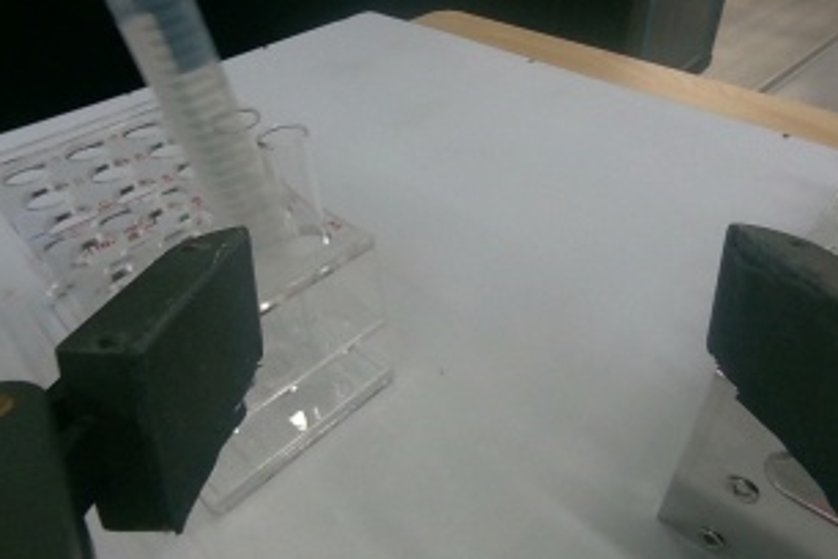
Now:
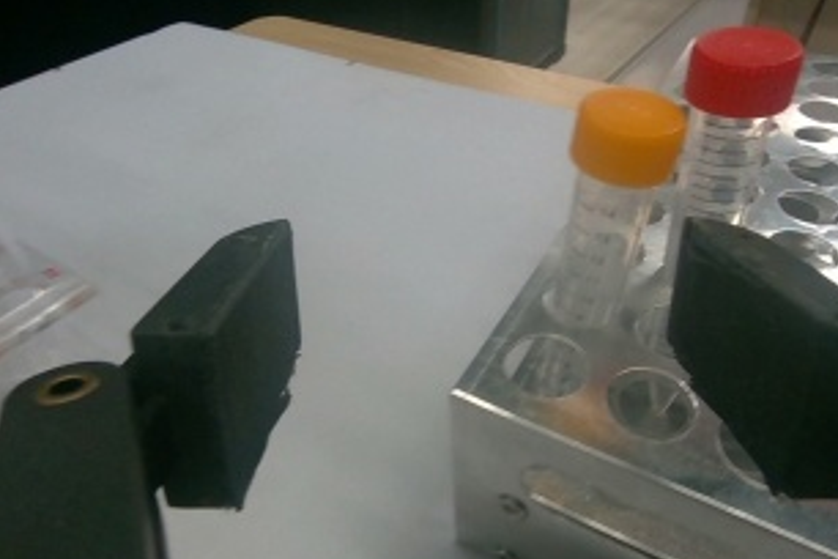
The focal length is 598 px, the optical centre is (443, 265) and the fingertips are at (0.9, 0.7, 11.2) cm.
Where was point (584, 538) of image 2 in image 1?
[815, 529]
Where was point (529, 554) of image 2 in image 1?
[738, 538]
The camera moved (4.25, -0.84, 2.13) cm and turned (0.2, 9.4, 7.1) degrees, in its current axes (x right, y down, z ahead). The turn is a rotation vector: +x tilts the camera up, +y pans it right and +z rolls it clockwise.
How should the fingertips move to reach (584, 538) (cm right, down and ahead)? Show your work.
Match in image 1: (815, 529)
Lens distortion: small
With the camera's turn undone = (815, 529) rotated by (-0.2, -9.4, -7.1) degrees = (717, 471)
Shift in x = 717 − 584 = 133 px
Pixels from centre = 717 − 443 = 274 px
Depth = (focal length × move right − pixels from centre × move ahead) ÷ shift = (598 × 4.25 − 274 × 2.13) ÷ 133 = (2541.5 − 583.62) ÷ 133 = 1957.88 ÷ 133 = 14.7 cm
Right of the camera = (x − centre x) × depth ÷ focal length = (584 − 443) × 14.7 ÷ 598 = 3.5 cm
Down from the camera = (y − centre y) × depth ÷ focal length = (538 − 265) × 14.7 ÷ 598 = 6.7 cm
From the fingertips = (right, down, depth) − fingertips = (3.5, 6.7, 14.7) − (0.9, 0.7, 11.2) = (2.6, 6.0, 3.5) cm
Would closing now pinch that exact spot? no
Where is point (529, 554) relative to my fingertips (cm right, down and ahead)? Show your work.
Match in image 1: (738, 538)
Lens distortion: small
With the camera's turn undone = (738, 538) rotated by (-0.2, -9.4, -7.1) degrees = (653, 492)
Shift in x = 653 − 529 = 124 px
Pixels from centre = 653 − 443 = 210 px
Depth = (focal length × move right − pixels from centre × move ahead) ÷ shift = (598 × 4.25 − 210 × 2.13) ÷ 124 = (2541.5 − 447.3) ÷ 124 = 2094.2 ÷ 124 = 16.9 cm
Right of the camera = (x − centre x) × depth ÷ focal length = (529 − 443) × 16.9 ÷ 598 = 2.4 cm
Down from the camera = (y − centre y) × depth ÷ focal length = (554 − 265) × 16.9 ÷ 598 = 8.2 cm
From the fingertips = (right, down, depth) − fingertips = (2.4, 8.2, 16.9) − (0.9, 0.7, 11.2) = (1.5, 7.5, 5.7) cm
Would closing now pinch that exact spot? no
